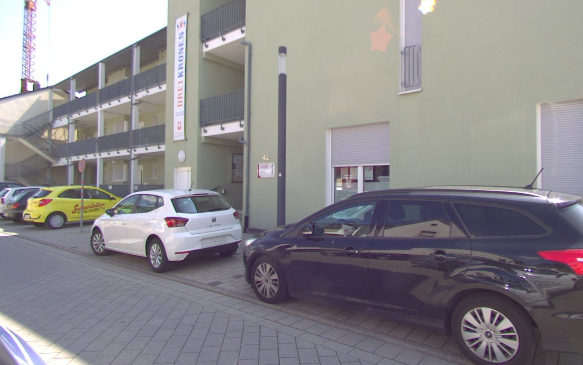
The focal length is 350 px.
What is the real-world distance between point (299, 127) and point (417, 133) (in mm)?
3232

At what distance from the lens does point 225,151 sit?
13.8 m

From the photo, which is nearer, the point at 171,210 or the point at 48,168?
the point at 171,210

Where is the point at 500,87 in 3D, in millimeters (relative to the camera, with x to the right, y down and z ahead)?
(3961, -1754, 6523)

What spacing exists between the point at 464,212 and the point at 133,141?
2026 centimetres

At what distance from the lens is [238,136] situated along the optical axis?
42.2 feet

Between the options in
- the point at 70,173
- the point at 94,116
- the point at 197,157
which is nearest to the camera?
the point at 197,157

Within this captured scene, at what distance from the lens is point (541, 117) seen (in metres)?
6.19

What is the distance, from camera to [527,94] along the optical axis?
20.4ft

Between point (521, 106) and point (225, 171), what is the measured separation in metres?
10.2

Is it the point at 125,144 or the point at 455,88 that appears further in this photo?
the point at 125,144

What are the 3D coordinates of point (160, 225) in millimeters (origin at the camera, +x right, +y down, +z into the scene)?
(-2290, 729, 6279)

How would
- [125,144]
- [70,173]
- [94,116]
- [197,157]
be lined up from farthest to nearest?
[70,173] → [94,116] → [125,144] → [197,157]

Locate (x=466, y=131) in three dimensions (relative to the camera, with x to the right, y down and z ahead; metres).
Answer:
(3.51, -0.99, 6.95)

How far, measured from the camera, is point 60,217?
1308cm

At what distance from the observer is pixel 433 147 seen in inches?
289

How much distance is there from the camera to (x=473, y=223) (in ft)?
10.3

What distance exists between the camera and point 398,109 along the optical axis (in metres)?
7.88

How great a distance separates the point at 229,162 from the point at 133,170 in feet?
30.1

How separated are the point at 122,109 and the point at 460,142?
21.5 meters

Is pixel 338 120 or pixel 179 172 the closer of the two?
pixel 338 120

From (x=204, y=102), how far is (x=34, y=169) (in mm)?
23687

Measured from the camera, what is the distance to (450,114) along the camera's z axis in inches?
280
